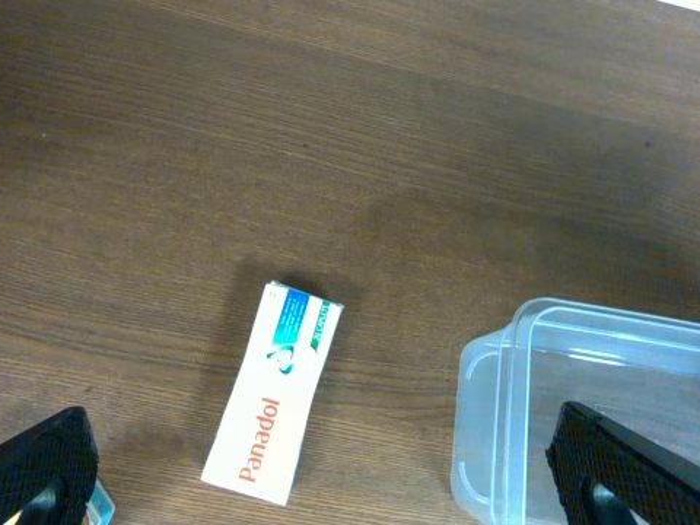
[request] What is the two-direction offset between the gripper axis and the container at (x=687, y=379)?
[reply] 10.6 inches right and 6.4 inches down
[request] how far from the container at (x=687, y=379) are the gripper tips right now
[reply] 14.9 inches
